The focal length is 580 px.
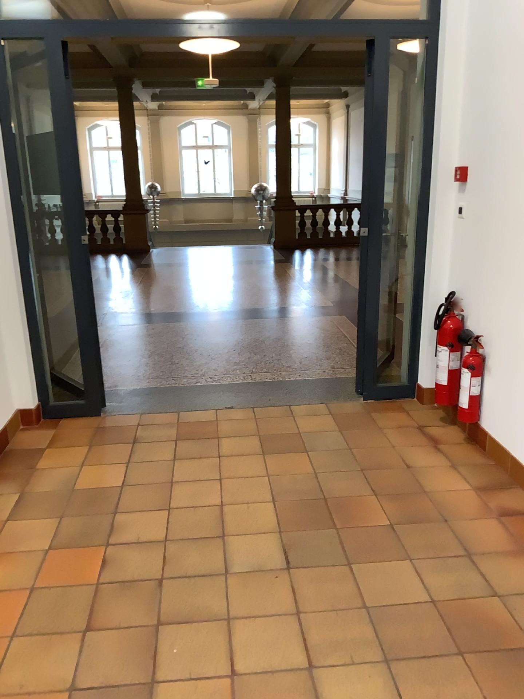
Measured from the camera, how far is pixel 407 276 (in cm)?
444

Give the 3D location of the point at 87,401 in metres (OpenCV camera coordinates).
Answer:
(-1.18, 0.40, 3.93)

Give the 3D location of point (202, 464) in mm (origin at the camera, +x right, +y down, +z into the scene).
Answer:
(-324, 672, 3189)

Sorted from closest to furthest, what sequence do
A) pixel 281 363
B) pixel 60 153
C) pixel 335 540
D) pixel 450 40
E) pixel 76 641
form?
1. pixel 76 641
2. pixel 335 540
3. pixel 450 40
4. pixel 60 153
5. pixel 281 363

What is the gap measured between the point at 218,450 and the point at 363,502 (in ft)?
3.04

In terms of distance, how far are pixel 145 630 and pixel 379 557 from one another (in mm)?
979

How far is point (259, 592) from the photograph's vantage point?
7.25ft

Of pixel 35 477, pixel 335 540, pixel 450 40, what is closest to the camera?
pixel 335 540

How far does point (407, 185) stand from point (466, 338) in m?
1.61

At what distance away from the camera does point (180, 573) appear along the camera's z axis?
91.3 inches

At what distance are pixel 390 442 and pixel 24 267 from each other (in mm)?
2436

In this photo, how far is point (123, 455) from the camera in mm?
3297

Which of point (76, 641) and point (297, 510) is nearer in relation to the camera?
point (76, 641)

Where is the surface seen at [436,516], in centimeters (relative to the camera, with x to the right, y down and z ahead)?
(81, 80, 268)

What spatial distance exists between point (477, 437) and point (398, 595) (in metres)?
1.43

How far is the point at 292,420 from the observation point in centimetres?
374

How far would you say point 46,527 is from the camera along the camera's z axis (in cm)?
263

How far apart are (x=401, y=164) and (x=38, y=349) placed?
296 cm

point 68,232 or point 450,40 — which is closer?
point 450,40

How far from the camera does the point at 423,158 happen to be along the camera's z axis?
369 cm

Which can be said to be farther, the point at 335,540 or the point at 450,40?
the point at 450,40

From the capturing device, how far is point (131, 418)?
3.83 metres

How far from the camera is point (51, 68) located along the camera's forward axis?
136 inches
